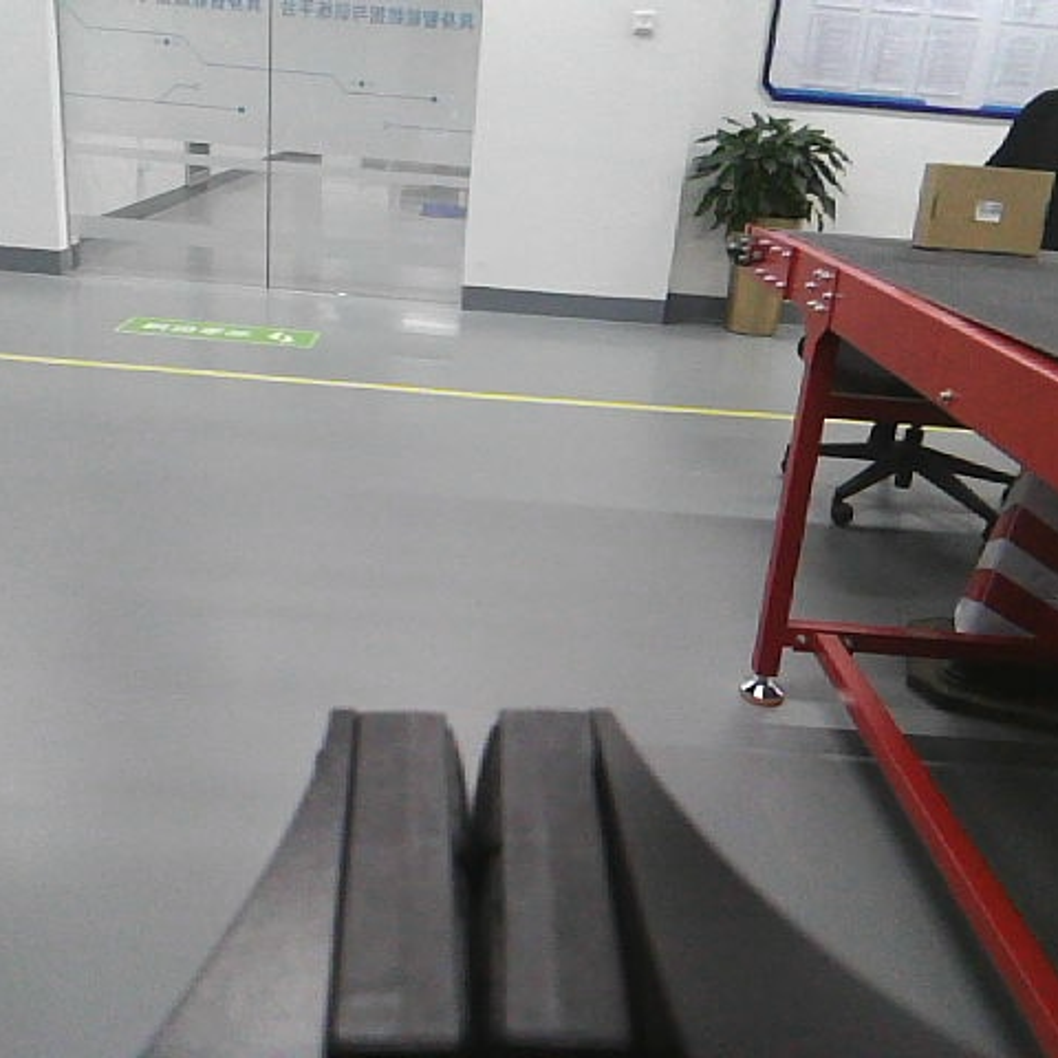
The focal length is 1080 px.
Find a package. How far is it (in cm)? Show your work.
Location: (973, 208)
Edge pixels: (920, 204), (1045, 213)
Apparent size = sqrt((1045 - 920)**2 + (213 - 204)**2) = 125 px
Actual size ~ 24.1 cm
Depth = focal length * actual size / apparent size = 1080 * 24.1 / 125 = 208.2 cm
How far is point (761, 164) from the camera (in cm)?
470.8
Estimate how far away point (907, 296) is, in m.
1.539
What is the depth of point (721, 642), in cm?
215.8
